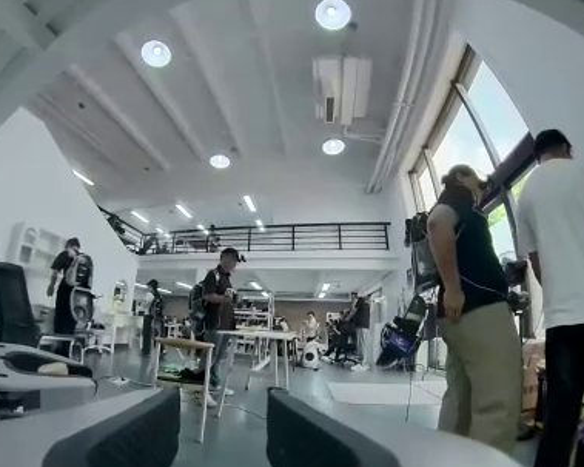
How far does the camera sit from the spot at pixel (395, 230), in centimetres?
617.9 cm

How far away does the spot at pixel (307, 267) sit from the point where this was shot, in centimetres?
620.7 cm

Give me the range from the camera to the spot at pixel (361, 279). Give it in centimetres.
700.6 cm

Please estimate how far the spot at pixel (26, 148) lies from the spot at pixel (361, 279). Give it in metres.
8.141 m

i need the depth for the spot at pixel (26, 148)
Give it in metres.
1.895 m

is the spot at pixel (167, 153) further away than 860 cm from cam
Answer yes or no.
no

